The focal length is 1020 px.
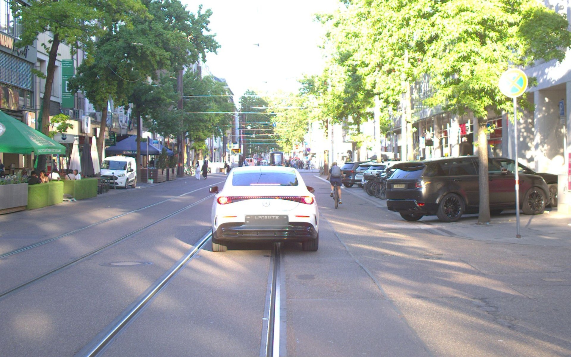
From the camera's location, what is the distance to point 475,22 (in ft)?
82.4

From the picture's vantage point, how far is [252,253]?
17.2 m

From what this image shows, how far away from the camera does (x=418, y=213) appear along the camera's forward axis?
89.3 feet

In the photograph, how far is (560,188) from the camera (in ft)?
104

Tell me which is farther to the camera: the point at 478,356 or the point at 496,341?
the point at 496,341

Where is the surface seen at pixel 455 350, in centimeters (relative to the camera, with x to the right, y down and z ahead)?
(142, 145, 844)

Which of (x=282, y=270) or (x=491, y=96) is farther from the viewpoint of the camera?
(x=491, y=96)

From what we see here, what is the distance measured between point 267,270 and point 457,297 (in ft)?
12.1

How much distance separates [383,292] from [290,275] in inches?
80.4

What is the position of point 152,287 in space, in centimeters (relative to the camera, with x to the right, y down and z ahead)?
(-162, 138, 1263)

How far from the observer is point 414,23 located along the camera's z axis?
26135mm

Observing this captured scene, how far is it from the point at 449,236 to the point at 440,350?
14.0 metres

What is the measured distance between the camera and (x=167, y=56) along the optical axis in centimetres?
5171

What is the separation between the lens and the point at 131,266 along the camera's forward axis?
15.2 m

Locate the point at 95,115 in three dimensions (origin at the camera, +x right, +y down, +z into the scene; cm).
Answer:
(-1145, -358, 6221)

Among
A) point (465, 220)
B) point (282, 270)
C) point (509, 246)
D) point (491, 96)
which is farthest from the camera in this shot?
point (465, 220)

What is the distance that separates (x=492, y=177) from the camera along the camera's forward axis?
26315 mm

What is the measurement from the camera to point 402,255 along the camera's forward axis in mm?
17243

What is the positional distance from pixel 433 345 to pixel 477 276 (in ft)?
17.5

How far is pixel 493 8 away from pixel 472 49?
1098 millimetres

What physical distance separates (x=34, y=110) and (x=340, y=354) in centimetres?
3987

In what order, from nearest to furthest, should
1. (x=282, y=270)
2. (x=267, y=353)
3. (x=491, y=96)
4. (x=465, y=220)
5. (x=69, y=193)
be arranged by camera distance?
(x=267, y=353)
(x=282, y=270)
(x=491, y=96)
(x=465, y=220)
(x=69, y=193)
